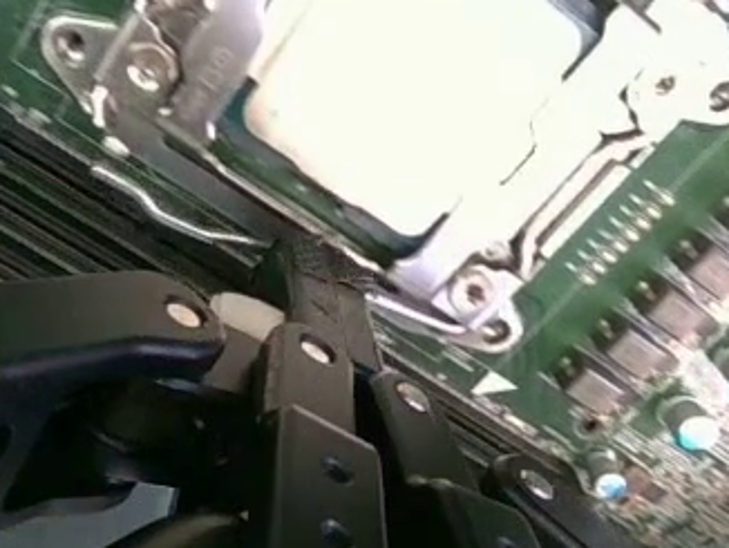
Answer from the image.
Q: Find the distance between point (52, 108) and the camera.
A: About 5.8 inches
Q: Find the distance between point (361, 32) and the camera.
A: About 5.5 inches
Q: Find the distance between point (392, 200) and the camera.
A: About 6.0 inches
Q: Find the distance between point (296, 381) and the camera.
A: About 4.3 inches
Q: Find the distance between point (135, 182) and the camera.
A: About 6.1 inches
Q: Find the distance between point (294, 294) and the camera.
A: About 5.4 inches
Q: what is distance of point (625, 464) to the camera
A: About 7.6 inches
